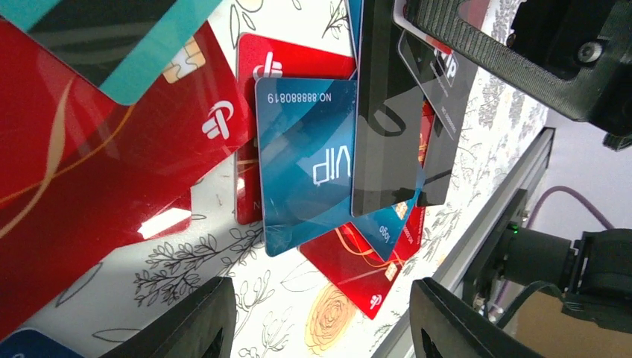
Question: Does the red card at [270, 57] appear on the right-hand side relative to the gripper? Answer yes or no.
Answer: No

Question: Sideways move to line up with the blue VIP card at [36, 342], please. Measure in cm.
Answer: Best guess: 5.8cm left.

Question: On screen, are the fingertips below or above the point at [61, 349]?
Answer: The fingertips appear above the point at [61, 349] in the 2D image.

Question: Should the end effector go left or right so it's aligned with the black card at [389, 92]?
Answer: Looks like right.

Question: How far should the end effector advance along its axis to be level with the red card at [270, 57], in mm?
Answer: About 25mm.

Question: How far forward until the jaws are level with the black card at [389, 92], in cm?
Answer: The black card at [389, 92] is 6.6cm ahead.

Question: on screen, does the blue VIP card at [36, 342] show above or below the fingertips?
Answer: The blue VIP card at [36, 342] appears below the fingertips in the image.

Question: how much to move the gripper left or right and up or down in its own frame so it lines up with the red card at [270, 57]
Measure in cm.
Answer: Shift 1.5cm left and 6.4cm up.

